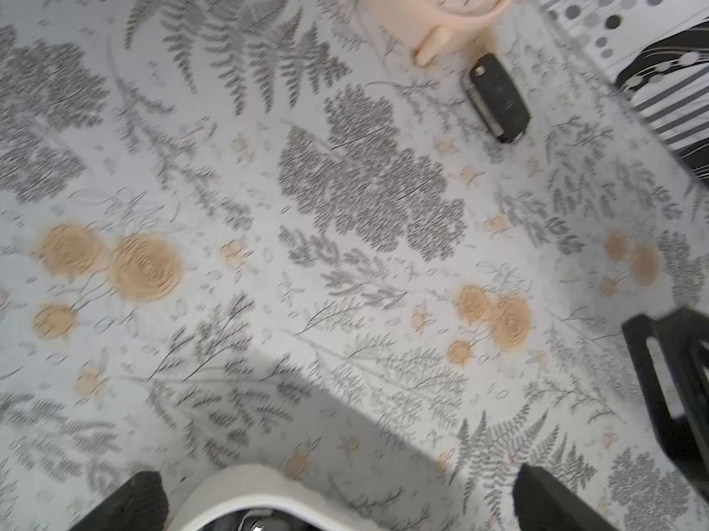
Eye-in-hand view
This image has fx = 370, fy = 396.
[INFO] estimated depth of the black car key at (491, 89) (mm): 287
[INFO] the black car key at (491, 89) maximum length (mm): 67
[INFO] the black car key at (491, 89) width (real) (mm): 35
